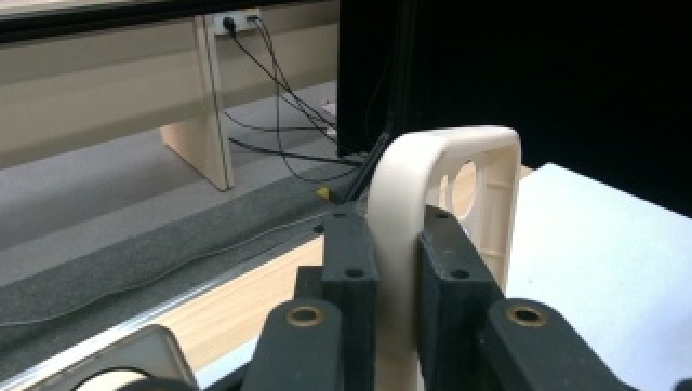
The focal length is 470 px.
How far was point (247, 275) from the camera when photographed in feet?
1.663

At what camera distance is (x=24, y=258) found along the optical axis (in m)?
1.535

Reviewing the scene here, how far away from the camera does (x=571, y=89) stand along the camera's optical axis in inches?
45.66

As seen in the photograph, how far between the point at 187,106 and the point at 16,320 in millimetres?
833

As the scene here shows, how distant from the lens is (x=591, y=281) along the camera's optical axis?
46.6 centimetres

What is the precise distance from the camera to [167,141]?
2158mm

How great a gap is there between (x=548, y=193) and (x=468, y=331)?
0.579 metres

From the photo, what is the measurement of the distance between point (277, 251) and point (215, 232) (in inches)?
10.06

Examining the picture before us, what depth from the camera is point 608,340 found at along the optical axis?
404 millimetres

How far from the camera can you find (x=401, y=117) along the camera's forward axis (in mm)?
1572

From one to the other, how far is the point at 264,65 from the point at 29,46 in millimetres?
704

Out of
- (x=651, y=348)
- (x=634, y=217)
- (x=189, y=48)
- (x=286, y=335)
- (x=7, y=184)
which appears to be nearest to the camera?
(x=286, y=335)

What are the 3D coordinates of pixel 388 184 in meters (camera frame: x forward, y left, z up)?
(0.095, -0.009, 0.002)

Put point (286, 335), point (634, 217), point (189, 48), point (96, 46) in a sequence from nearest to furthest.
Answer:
point (286, 335) → point (634, 217) → point (96, 46) → point (189, 48)

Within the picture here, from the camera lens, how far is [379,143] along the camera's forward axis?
1625mm

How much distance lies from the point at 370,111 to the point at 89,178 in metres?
1.220

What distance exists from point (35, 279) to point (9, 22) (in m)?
0.913

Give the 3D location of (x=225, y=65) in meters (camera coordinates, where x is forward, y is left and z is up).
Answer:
(1.639, 0.415, 0.448)

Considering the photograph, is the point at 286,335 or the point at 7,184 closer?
the point at 286,335

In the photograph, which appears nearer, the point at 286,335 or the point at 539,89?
the point at 286,335

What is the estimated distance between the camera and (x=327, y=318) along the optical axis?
0.070 m

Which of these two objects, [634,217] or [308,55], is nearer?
[634,217]

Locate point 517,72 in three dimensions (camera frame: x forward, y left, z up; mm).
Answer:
(1262, -460, 329)
